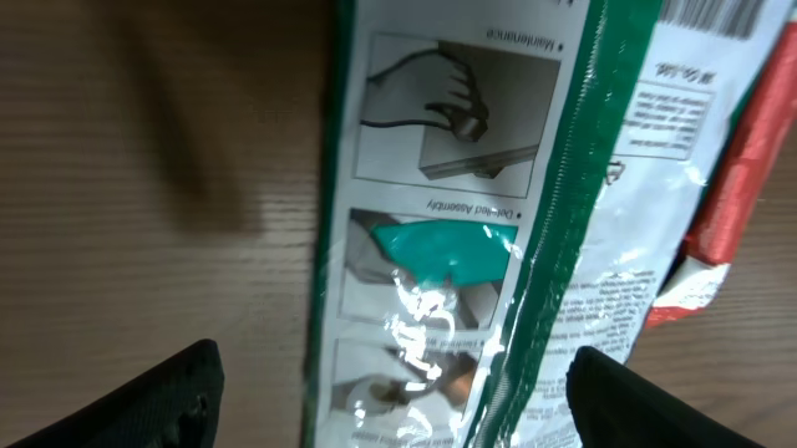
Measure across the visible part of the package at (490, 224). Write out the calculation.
Real size ≈ 8.3 cm
Opposite edges: (322, 210), (583, 233)
Size in pixels = √((583 - 322)² + (233 - 210)²) = 262 px
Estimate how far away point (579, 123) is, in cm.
11.6
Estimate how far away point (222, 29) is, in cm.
10.7
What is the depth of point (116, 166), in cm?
11.4
